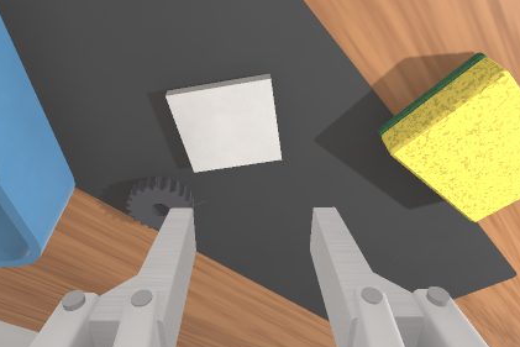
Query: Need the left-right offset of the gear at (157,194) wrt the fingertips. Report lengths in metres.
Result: 0.068 m to the left
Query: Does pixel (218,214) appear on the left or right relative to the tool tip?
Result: left
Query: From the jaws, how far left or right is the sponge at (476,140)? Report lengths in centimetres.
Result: 14.0 cm to the right
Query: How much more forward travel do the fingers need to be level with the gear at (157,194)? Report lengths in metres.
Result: 0.120 m
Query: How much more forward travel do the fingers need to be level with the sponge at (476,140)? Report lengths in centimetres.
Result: 9.4 cm
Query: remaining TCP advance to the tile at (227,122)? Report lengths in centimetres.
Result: 10.9 cm
